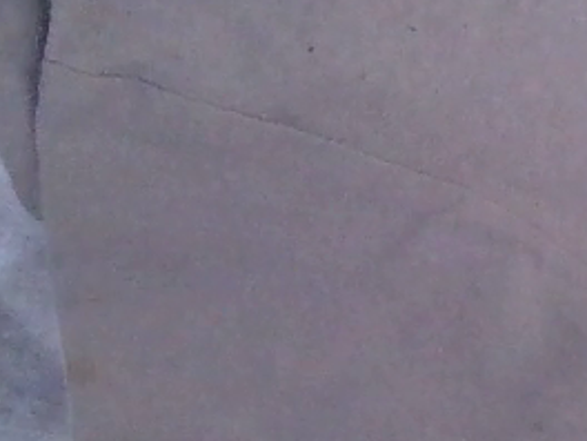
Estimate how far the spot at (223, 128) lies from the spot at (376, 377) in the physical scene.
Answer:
Roughly 2.7 inches.
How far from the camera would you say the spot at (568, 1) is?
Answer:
Roughly 8.6 inches.
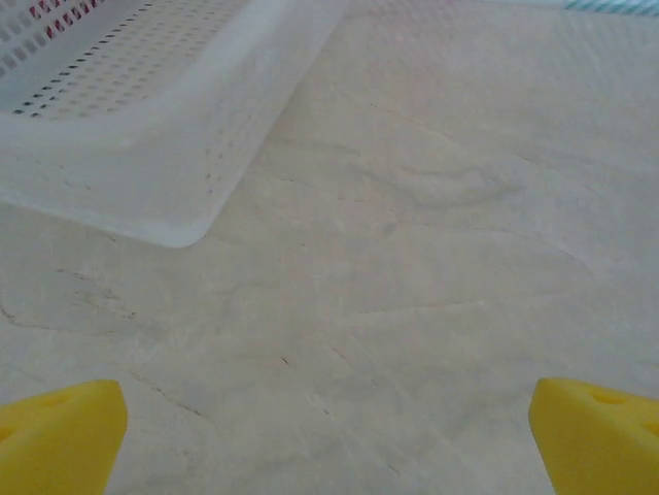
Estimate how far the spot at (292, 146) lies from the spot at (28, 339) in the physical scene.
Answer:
Roughly 6.8 inches.
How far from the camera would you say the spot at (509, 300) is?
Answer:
Roughly 7.5 inches.
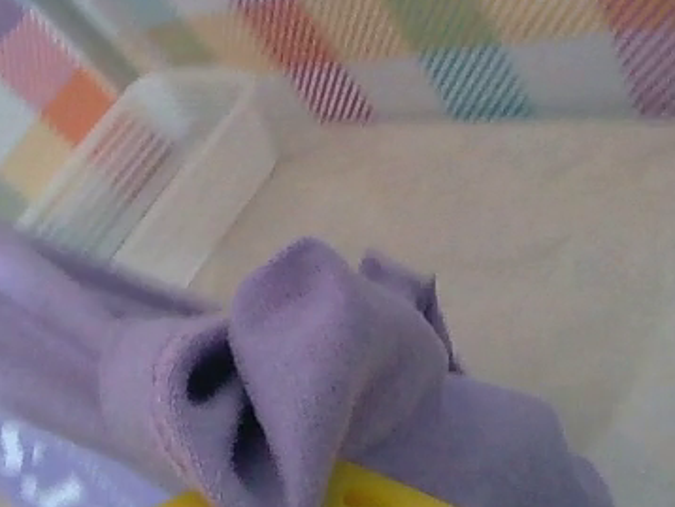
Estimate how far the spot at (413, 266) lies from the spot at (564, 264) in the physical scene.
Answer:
Roughly 4.9 inches.
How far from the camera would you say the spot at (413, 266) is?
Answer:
Roughly 24.4 inches.
